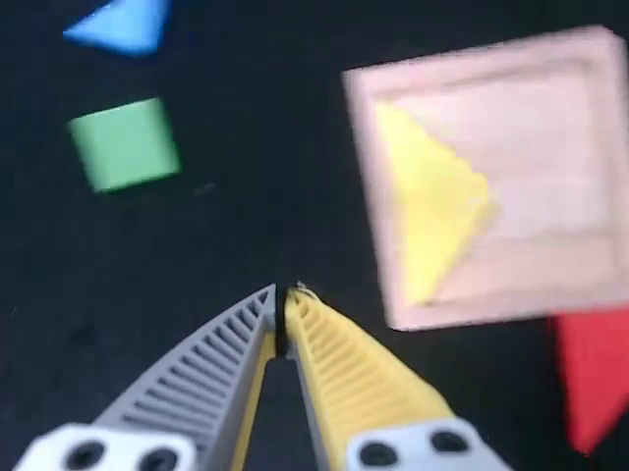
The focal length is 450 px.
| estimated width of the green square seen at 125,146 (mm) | 43 |
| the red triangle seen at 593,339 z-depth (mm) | 217 |
